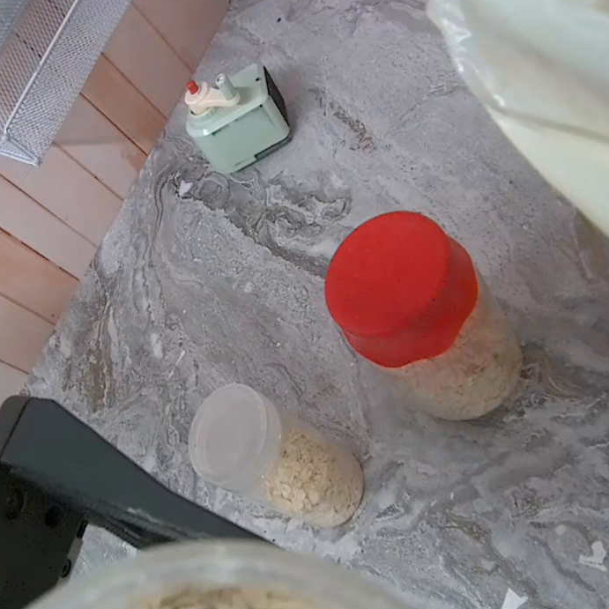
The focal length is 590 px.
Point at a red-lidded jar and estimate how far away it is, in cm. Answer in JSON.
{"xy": [415, 312], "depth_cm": 27.1}
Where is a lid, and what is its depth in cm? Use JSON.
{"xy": [239, 426], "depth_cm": 32.6}
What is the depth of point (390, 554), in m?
0.368
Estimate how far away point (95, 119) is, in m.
0.747
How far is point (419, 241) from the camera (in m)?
0.282
